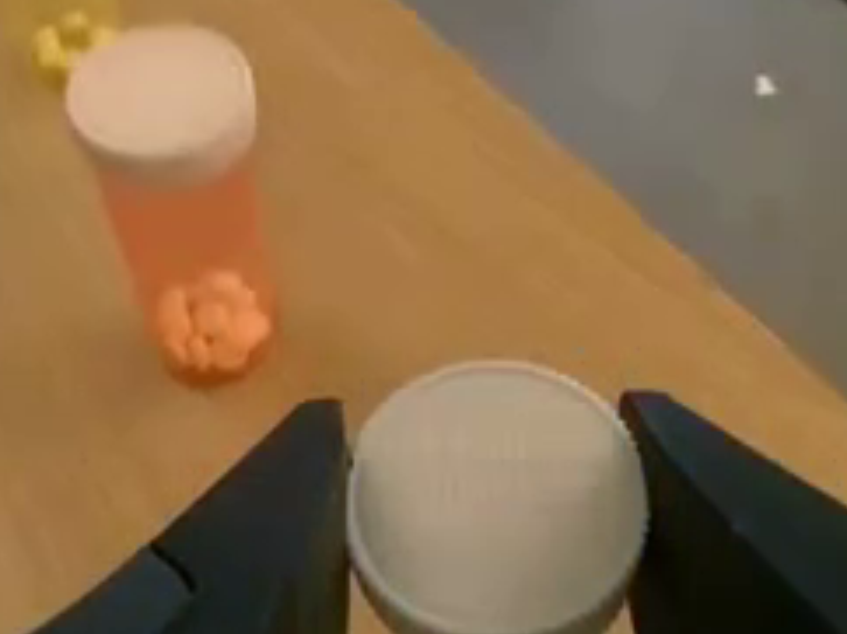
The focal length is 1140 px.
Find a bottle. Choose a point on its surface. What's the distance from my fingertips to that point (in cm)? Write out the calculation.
Where the fingertips would meet: at (494, 442), depth ≈ 10.9 cm
Bottle: at (162, 106), depth ≈ 15.8 cm
Forward = object depth − fingertip depth = 15.8 − 10.9 = 4.9 cm
Right of the fingertips ≈ -4.1 cm
Down from the fingertips ≈ -3.8 cm
Total distance = √(forward² + right² + down²) = √(4.9² + (-4.1)² + (-3.8)²) = 7.4 cm
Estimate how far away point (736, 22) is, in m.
1.79
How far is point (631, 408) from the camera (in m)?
0.10
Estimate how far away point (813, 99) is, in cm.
168.1
